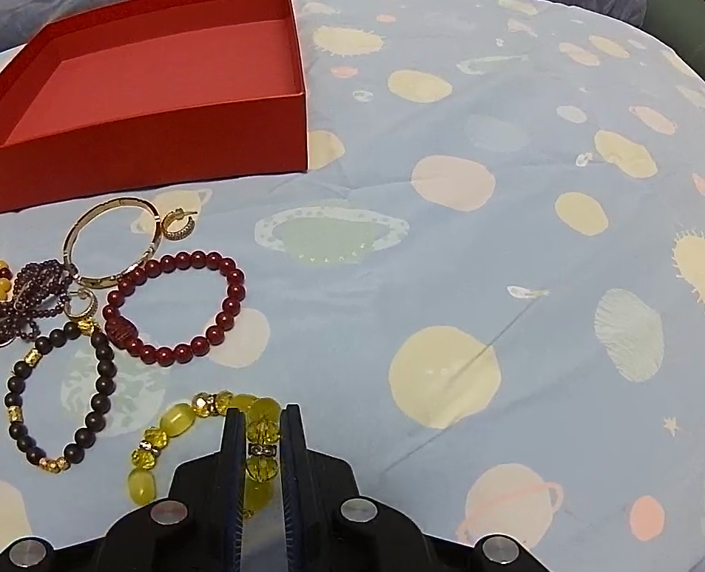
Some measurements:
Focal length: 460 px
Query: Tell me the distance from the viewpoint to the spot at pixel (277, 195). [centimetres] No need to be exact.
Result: about 24 cm
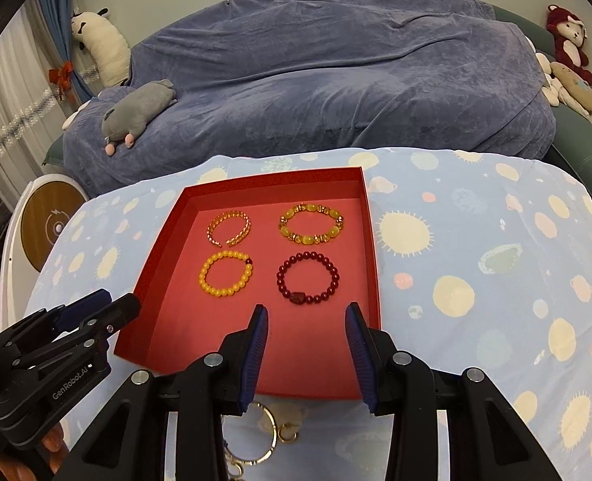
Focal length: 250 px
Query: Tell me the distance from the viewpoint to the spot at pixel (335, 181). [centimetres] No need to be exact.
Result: about 30 cm
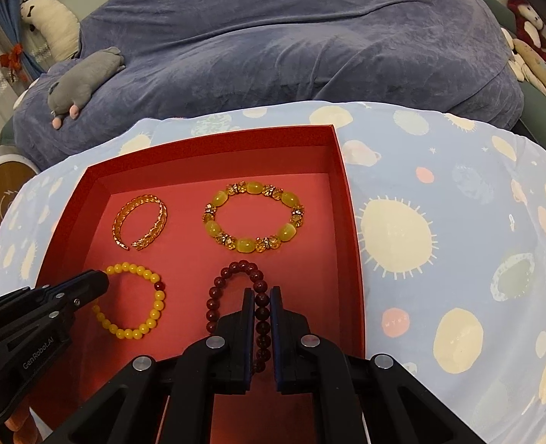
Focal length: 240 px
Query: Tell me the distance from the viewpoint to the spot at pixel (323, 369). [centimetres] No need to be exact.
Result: about 6 cm
